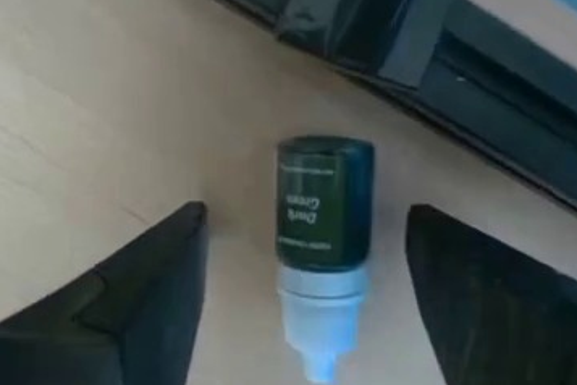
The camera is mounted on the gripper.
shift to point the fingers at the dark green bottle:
2 millimetres right / 22 millimetres up.
